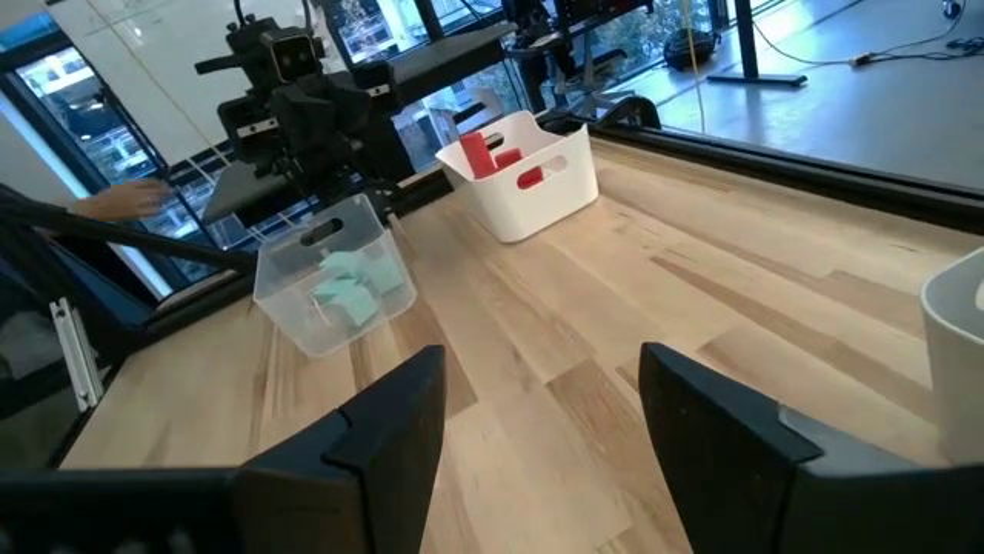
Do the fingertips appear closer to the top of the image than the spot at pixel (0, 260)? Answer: Nope.
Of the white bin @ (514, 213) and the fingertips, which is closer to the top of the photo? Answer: The white bin @ (514, 213).
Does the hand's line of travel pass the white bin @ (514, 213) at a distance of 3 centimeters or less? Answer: Nope.
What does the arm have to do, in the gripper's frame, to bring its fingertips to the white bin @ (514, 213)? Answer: Right by 0.2 centimeters, down by 6.2 centimeters, forward by 41.3 centimeters.
